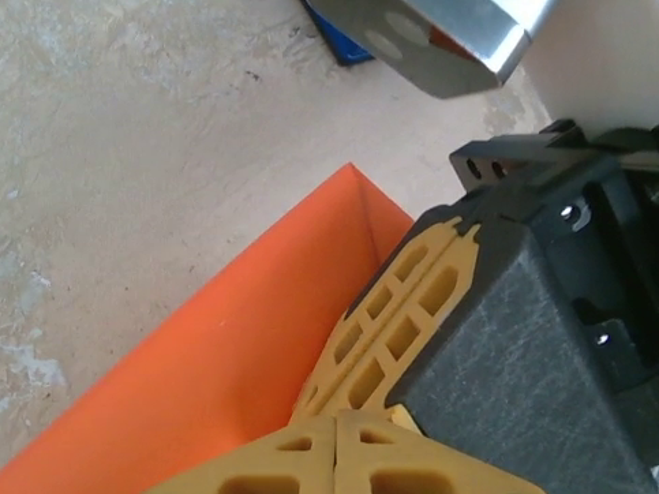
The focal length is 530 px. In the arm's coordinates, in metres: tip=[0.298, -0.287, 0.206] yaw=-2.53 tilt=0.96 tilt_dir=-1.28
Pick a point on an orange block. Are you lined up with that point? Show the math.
Orange block: pixel (216, 378)
Spot straight below the gripper: (171, 466)
Offset right in the image ~ -0.014 m (measured in the arm's xy plane; from this camera angle, the point appears right of the landing spot)
Offset up in the image ~ 0.015 m
Image right, in the arm's axes = (cos(yaw), sin(yaw)) = (cos(-2.53), sin(-2.53)) = (-0.819, -0.574)
Image up, in the arm's axes = (-sin(yaw), cos(yaw)) = (0.574, -0.819)
Move = offset right * image right + offset up * image up = -0.014 * (-0.819, -0.574) + 0.015 * (0.574, -0.819) = (0.020, -0.004) m
New position = tip + move = (0.298, -0.287) + (0.020, -0.004) = (0.318, -0.291) m
Length of the move = sqrt(0.020**2 + (-0.004)**2) = 0.02040 m
Lined up (within 0.02 m)? 0.02040 >= 0.02, so no
